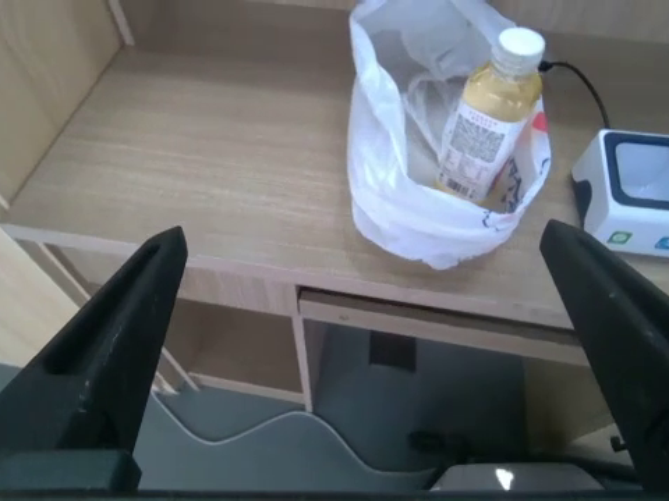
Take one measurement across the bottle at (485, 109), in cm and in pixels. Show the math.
True size ≈ 5.7 cm
Endpoints: (462, 98), (522, 127)
Size in pixels = sqrt((522 - 462)^2 + (127 - 98)^2) = 67 px
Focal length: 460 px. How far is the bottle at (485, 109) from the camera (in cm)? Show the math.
Depth = focal length * true size / size in pixels = 460 * 5.7 / 67 = 39.1 cm
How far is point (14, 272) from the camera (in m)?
0.58
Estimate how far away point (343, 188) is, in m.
0.50
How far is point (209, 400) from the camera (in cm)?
105.7
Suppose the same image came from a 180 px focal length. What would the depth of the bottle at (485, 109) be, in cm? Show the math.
Depth = focal length * true size / size in pixels = 180 * 5.7 / 67 = 15.3 cm
